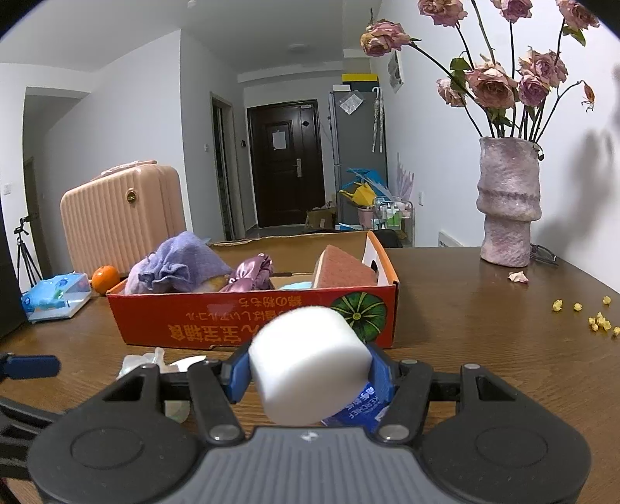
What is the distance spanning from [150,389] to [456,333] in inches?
11.82

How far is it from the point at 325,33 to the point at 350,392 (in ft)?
12.843

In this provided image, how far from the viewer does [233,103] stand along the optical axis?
12.174 ft

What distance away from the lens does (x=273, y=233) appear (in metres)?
4.325

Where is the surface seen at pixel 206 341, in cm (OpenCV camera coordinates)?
(-11.1, 6.5, 28.9)

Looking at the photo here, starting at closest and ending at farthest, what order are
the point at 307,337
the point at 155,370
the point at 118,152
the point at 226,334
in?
the point at 155,370 → the point at 307,337 → the point at 226,334 → the point at 118,152

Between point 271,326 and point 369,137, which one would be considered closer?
point 271,326

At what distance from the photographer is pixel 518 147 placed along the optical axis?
1.180ft

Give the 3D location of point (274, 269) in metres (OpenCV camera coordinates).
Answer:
(-0.062, -0.018, 0.489)

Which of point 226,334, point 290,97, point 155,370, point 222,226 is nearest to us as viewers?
point 155,370

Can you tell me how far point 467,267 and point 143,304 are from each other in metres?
0.504

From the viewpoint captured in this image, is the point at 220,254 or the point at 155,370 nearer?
the point at 155,370

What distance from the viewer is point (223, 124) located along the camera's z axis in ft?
11.833

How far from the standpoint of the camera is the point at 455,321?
1.014 feet

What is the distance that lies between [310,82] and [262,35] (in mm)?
1578

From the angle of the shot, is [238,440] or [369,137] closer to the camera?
[238,440]

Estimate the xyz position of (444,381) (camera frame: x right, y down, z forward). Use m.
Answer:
(0.046, 0.035, 0.088)

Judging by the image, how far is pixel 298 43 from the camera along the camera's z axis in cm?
282.4

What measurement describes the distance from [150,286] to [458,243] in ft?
4.055

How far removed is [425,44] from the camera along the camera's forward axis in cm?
107.3

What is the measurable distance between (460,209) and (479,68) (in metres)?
0.988

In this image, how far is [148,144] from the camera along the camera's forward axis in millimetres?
2386

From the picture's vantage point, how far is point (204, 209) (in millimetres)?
3018
